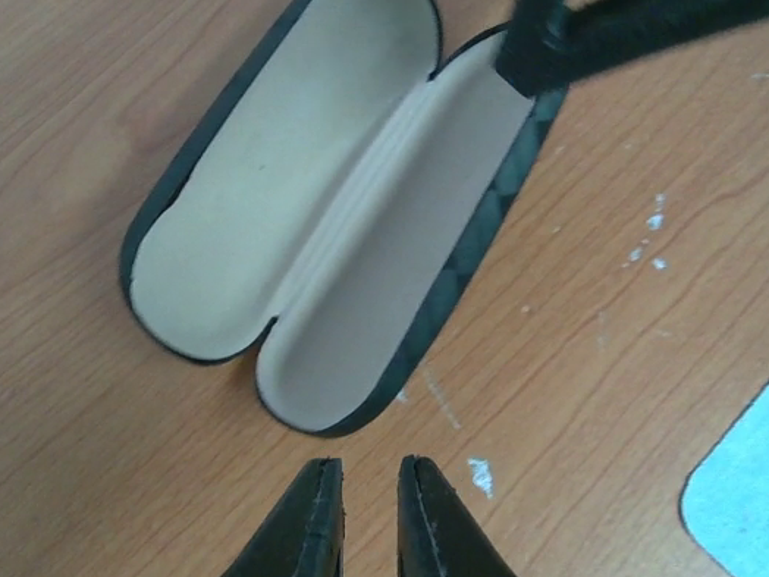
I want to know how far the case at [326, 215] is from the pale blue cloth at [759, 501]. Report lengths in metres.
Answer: Looks like 0.172 metres.
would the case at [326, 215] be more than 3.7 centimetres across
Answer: yep
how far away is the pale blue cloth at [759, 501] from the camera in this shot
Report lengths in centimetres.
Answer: That's 18.3 centimetres.
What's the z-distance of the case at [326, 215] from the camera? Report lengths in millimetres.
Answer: 206 millimetres.
